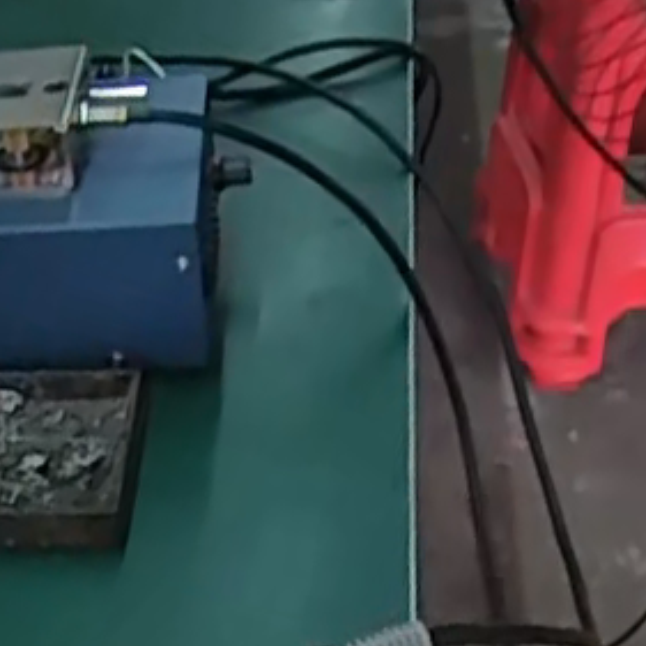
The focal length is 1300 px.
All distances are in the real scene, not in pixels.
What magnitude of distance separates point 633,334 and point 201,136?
1.191 metres

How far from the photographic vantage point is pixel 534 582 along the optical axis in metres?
1.442

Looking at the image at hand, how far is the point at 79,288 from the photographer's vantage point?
0.462 meters

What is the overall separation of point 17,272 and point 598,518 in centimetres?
115.6

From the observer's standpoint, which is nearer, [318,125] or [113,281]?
[113,281]

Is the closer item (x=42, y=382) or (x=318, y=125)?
(x=42, y=382)

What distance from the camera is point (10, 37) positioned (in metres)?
0.912

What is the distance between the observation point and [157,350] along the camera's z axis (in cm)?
48.0

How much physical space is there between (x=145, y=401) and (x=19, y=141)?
4.15 inches

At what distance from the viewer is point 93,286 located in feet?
1.513

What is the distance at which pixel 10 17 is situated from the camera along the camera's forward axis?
2.942 ft

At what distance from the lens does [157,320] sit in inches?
18.57

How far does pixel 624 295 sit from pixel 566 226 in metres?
0.115

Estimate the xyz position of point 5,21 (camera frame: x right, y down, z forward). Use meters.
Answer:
(-0.221, -0.209, 0.901)

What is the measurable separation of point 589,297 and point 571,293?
0.024m

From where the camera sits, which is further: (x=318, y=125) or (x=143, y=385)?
(x=318, y=125)

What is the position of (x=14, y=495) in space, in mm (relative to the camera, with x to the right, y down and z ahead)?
(-103, 58, 426)

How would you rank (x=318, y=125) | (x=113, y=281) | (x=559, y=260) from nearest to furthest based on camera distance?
(x=113, y=281), (x=318, y=125), (x=559, y=260)

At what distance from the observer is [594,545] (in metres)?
1.492

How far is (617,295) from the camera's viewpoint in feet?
5.207

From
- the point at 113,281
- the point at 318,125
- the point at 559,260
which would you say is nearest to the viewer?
the point at 113,281

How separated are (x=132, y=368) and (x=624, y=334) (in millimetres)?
1218

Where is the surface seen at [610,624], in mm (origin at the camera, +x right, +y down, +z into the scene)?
(303, 319, 1396)
